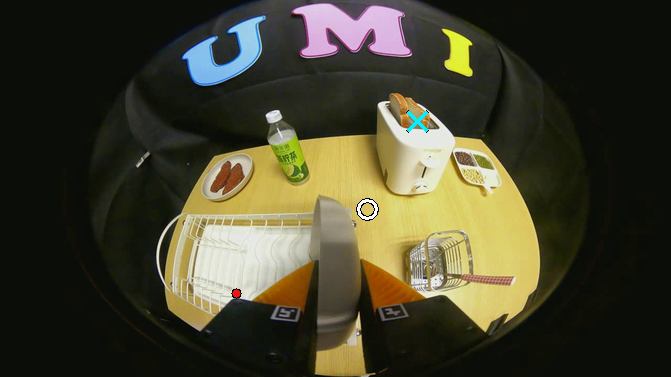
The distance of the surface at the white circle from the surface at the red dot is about 34.2 centimetres.
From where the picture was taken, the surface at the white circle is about 35.0 centimetres away.
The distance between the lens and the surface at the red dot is 23.8 centimetres.
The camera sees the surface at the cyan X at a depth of 27.9 centimetres.
